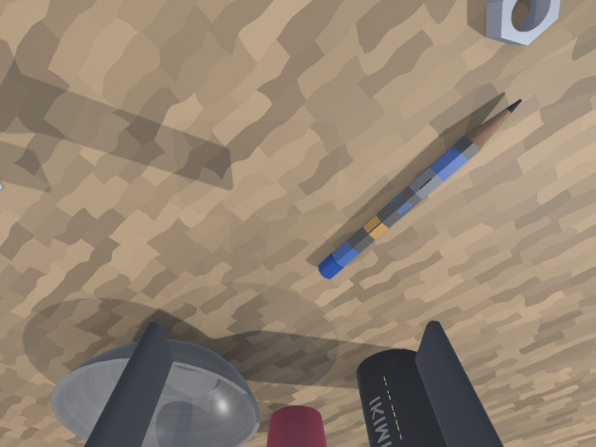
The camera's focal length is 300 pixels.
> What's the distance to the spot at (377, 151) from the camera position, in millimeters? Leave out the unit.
141
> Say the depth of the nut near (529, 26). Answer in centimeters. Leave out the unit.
11.0
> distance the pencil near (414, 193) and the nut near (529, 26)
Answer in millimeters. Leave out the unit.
73
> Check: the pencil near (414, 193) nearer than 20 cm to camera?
Yes.
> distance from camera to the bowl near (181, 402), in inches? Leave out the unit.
9.5
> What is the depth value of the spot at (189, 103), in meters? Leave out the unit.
0.127
